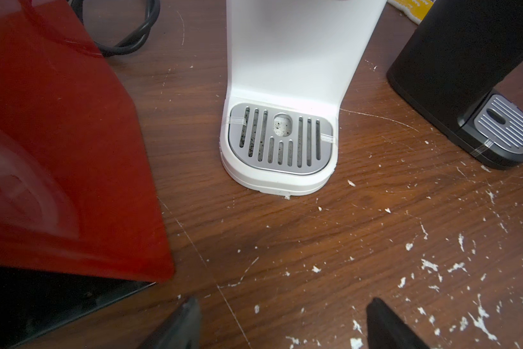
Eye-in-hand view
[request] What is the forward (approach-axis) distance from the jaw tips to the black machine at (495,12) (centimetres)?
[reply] 19.2
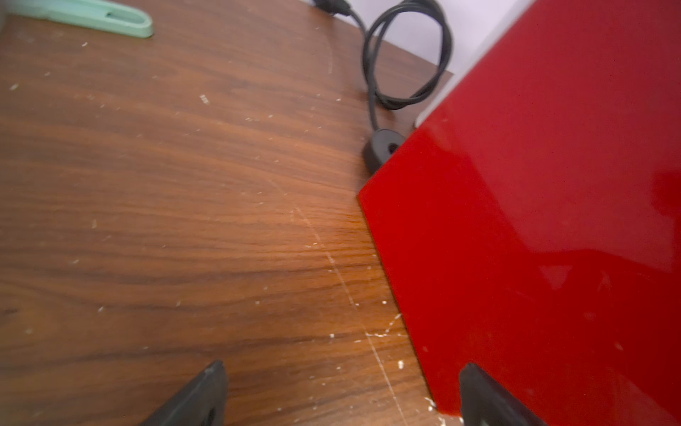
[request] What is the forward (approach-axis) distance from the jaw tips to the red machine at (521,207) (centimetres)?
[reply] 5.0
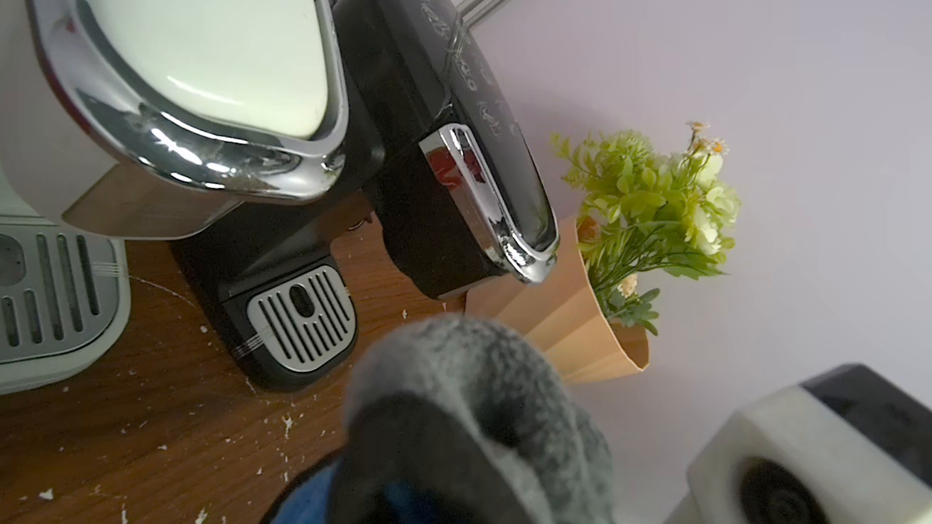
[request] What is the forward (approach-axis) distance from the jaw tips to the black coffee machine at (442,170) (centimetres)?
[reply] 18.0
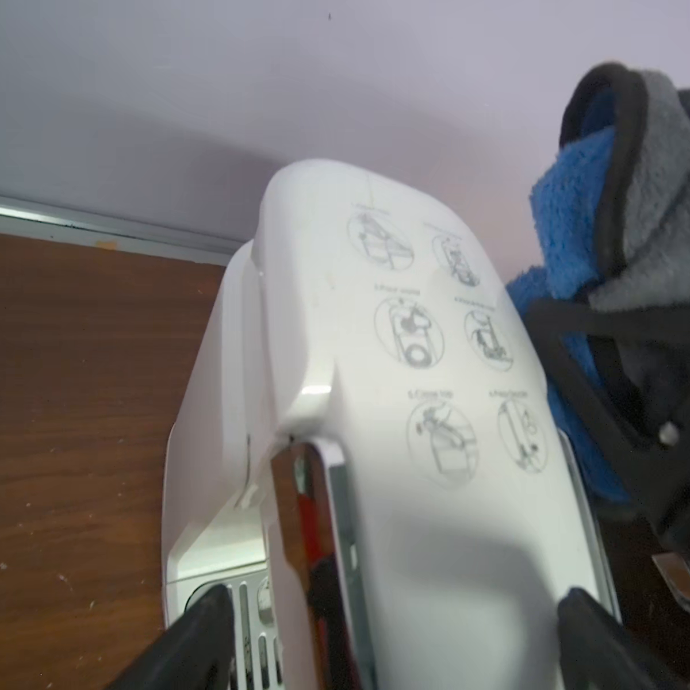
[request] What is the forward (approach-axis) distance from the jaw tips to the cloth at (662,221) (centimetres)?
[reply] 6.7
